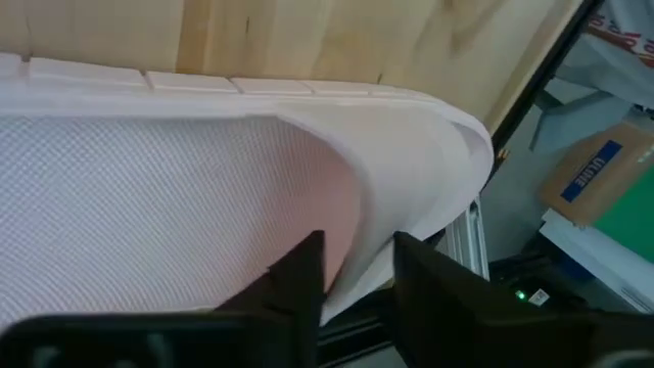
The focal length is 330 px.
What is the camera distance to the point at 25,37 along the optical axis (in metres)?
0.102

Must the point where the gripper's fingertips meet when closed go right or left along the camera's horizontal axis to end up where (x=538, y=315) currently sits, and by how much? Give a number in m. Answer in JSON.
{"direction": "right", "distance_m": 0.021}

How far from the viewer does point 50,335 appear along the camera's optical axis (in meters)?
0.035

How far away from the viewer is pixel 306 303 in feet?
0.221

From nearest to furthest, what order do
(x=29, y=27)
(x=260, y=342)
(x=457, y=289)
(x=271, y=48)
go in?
(x=260, y=342) → (x=457, y=289) → (x=29, y=27) → (x=271, y=48)

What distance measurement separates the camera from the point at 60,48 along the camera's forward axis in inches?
4.22

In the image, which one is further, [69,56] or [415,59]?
[415,59]

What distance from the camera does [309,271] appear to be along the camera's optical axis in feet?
0.249

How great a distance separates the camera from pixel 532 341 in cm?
4.4

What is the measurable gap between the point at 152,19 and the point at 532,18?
230 millimetres

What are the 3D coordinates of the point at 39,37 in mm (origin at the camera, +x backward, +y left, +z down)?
(-103, 92, -47)

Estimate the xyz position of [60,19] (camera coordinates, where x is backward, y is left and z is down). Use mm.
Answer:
(-103, 85, -53)

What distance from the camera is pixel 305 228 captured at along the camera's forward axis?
7.17 inches

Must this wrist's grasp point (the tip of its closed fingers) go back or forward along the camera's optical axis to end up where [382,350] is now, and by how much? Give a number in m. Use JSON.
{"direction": "forward", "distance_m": 0.160}

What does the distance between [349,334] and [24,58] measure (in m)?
0.266

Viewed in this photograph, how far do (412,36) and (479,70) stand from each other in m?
0.072

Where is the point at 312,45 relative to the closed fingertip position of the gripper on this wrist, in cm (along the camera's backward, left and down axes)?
(-4.2, 1.8, -8.4)

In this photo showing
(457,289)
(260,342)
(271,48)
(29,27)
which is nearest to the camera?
(260,342)

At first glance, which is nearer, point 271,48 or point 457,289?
point 457,289

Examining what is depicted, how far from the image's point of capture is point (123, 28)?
11.2 cm

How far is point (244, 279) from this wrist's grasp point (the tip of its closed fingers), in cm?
10.4

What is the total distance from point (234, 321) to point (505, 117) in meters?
0.294

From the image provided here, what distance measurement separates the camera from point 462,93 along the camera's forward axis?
228 millimetres

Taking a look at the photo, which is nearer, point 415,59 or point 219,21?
point 219,21

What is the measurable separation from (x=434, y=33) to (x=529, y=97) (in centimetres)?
14.1

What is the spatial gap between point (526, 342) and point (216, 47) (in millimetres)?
137

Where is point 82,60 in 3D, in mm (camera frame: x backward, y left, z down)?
(-112, 85, -43)
